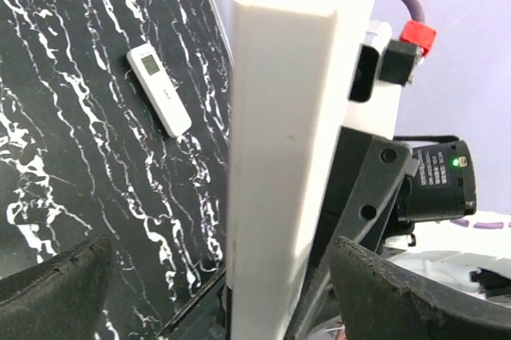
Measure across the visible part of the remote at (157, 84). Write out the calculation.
Actual span ~ 13.2 cm
Edge pixels: (137, 47), (183, 133)
Span in the image = sqrt((183 - 137)**2 + (133 - 47)**2) = 98 px
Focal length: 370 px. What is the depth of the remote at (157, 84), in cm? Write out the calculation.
Depth = focal length * actual span / span in the image = 370 * 13.2 / 98 = 49.8 cm
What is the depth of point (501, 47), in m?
0.601
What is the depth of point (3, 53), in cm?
36.7
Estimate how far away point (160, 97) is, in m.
0.524
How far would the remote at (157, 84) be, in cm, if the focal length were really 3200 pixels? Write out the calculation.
Depth = focal length * actual span / span in the image = 3200 * 13.2 / 98 = 431.0 cm
